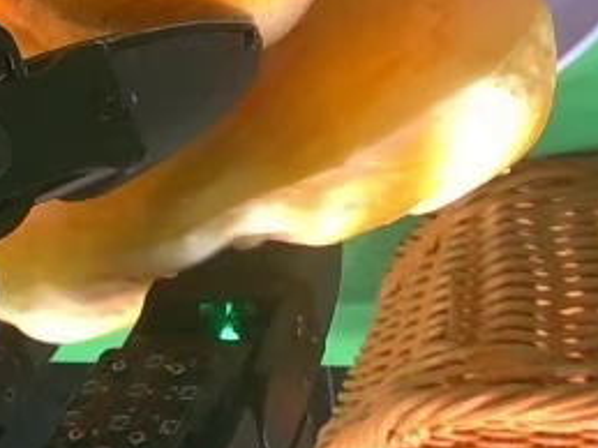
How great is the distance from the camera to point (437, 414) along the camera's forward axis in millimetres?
225

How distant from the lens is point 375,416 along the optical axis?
0.250 meters

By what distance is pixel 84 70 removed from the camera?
0.293ft

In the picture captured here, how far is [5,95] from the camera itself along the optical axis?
3.26 inches

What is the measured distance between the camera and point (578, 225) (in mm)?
264

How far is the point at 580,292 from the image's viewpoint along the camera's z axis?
0.248 m

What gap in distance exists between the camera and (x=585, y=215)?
26.6 centimetres

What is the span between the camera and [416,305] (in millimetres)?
277

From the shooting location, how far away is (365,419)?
0.857 ft
